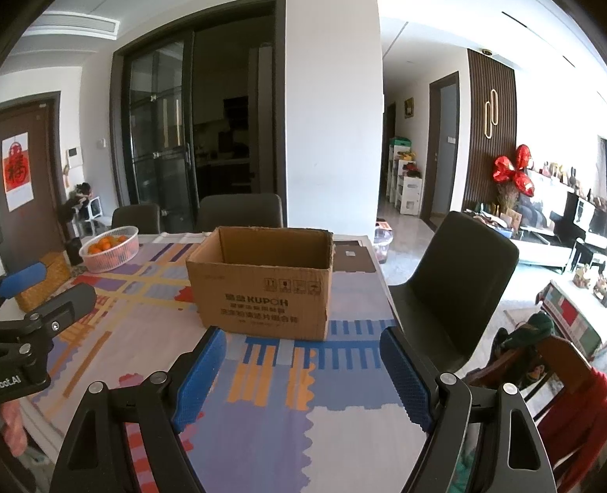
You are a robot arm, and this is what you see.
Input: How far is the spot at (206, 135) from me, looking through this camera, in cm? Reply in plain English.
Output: Along the camera's viewing axis, the spot at (206, 135) is 332.7 centimetres out.
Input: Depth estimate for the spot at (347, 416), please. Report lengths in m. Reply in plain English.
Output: The camera sees the spot at (347, 416) at a depth of 0.262 metres.
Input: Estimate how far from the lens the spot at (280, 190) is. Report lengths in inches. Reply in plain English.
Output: In camera coordinates, the spot at (280, 190) has a depth of 60.2 inches.
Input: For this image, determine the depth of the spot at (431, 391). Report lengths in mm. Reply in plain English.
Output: In this image, the depth of the spot at (431, 391) is roughly 62 millimetres.
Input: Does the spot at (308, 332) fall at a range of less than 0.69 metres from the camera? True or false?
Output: true
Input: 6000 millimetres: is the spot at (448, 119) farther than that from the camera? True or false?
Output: false
